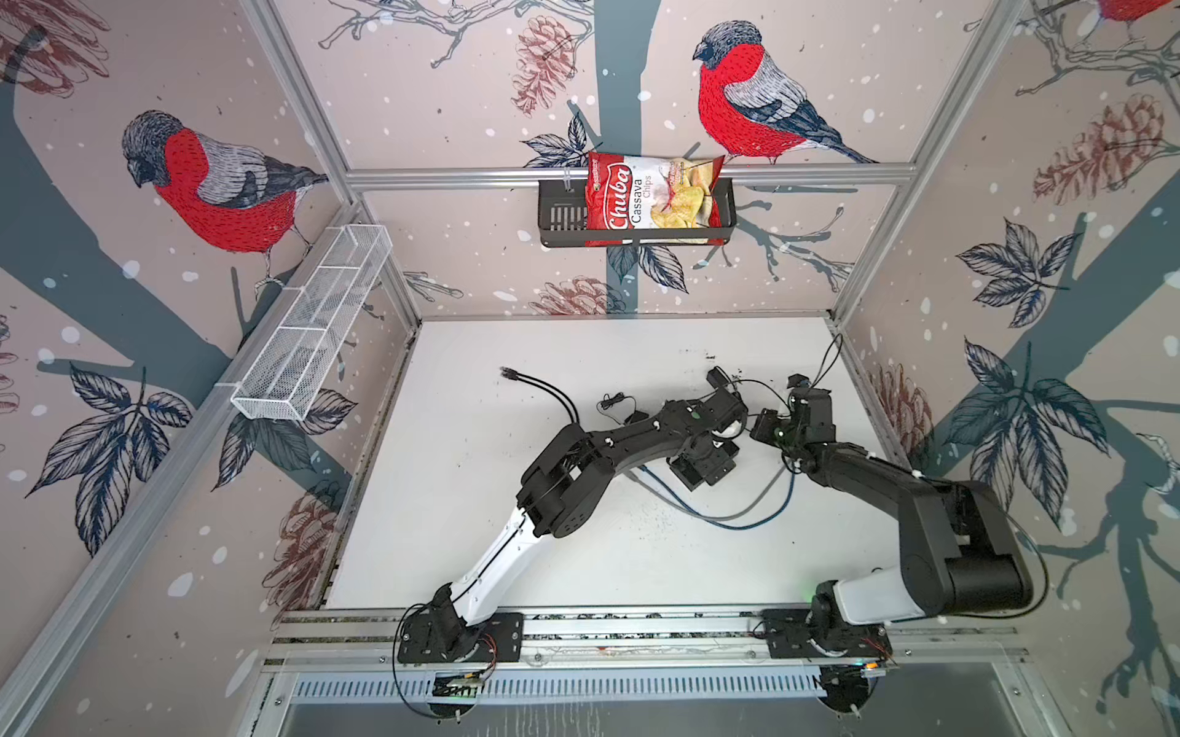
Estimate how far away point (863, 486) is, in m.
0.590
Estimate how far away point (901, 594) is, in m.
0.509
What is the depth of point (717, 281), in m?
1.228
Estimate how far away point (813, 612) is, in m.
0.688
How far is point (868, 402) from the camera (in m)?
1.088
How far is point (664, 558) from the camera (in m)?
0.834
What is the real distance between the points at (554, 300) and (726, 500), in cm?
69.6
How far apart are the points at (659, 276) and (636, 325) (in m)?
0.162
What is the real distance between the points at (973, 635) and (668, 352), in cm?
78.2
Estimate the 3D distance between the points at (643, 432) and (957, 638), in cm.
65.4
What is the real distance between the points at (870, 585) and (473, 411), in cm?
82.7
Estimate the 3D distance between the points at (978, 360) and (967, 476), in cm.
22.3
